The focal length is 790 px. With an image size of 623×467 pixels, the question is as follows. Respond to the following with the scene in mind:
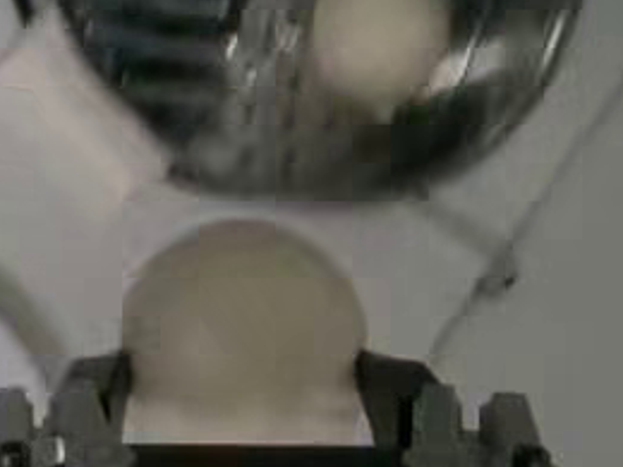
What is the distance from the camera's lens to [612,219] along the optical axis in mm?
636

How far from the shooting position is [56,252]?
52.1cm

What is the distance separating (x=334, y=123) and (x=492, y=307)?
29.4 centimetres

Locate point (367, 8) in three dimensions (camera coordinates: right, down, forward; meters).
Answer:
(0.028, -0.115, 0.401)

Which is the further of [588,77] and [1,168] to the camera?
[588,77]

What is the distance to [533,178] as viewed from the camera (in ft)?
2.285

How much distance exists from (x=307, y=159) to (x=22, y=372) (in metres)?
0.238

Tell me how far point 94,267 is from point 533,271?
1.144 ft

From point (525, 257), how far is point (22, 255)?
1.334 ft

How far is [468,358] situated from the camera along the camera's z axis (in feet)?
2.123

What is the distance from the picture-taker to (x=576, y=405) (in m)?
0.541

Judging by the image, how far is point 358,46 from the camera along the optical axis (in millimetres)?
403

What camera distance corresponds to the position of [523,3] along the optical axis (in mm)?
425

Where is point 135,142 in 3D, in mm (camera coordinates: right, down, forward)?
(-77, -39, 332)

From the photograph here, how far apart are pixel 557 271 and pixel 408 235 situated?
0.379 ft

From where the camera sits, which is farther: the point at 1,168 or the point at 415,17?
the point at 1,168

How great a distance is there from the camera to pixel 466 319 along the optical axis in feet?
2.210

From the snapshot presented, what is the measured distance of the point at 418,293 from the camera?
0.657 m

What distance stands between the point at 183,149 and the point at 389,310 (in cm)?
29.5

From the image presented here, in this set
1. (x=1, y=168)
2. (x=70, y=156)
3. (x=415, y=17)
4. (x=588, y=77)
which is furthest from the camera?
(x=588, y=77)

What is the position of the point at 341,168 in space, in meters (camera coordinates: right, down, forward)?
(0.014, -0.034, 0.414)

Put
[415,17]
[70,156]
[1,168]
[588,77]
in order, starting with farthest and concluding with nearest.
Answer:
[588,77] → [1,168] → [415,17] → [70,156]
